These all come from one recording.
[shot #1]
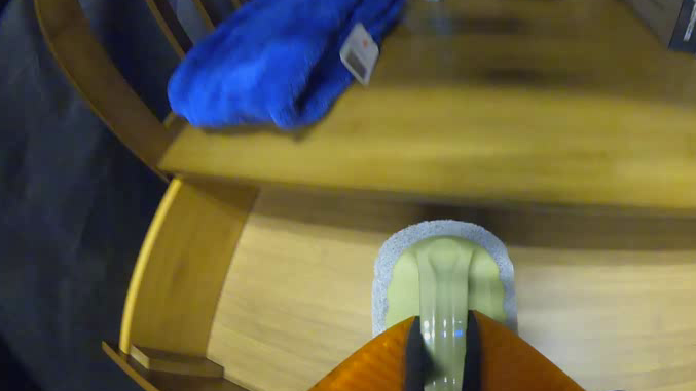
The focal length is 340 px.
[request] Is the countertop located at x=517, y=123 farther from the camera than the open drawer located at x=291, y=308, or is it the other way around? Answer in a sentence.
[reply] It's the open drawer.
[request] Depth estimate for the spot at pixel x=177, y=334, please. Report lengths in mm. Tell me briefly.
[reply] About 273 mm from the camera.
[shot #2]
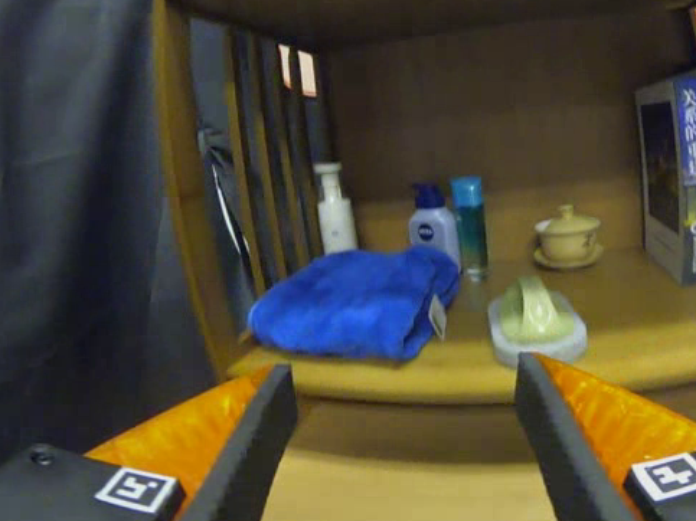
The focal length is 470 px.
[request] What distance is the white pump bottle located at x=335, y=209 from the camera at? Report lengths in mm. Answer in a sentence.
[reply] I'd say 617 mm.
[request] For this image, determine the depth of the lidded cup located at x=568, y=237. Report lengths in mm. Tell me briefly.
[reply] Looks like 530 mm.
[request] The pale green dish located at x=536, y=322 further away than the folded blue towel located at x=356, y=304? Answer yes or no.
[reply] no
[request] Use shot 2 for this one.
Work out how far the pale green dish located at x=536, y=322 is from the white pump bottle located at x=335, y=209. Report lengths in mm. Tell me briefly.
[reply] Around 341 mm.
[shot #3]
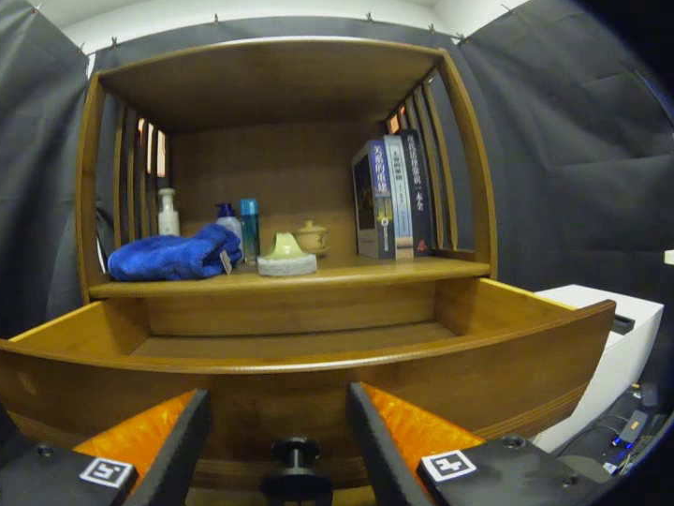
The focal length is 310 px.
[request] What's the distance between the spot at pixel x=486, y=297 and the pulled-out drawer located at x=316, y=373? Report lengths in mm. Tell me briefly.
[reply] Estimated: 299 mm.
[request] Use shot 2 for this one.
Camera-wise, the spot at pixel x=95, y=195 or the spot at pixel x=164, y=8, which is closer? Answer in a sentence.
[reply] It's the spot at pixel x=164, y=8.
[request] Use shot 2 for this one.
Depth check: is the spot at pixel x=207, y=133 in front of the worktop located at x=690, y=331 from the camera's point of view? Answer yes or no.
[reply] no
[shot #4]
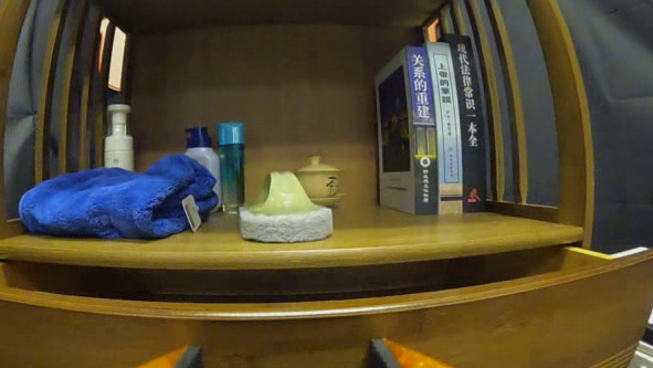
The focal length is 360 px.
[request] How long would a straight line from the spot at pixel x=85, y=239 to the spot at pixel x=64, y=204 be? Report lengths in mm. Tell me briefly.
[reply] Approximately 43 mm.
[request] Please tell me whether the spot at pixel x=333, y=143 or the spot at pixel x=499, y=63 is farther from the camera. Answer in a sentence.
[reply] I think the spot at pixel x=333, y=143.
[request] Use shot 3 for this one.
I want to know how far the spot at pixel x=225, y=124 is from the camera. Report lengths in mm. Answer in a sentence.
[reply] It's about 652 mm away.
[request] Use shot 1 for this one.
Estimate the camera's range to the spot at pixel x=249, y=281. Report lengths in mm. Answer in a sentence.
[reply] The spot at pixel x=249, y=281 sits about 320 mm away.
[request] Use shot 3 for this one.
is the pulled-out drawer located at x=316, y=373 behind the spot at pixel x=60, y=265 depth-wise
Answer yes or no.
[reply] no
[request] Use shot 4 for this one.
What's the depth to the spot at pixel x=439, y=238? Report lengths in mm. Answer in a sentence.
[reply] That's 281 mm.
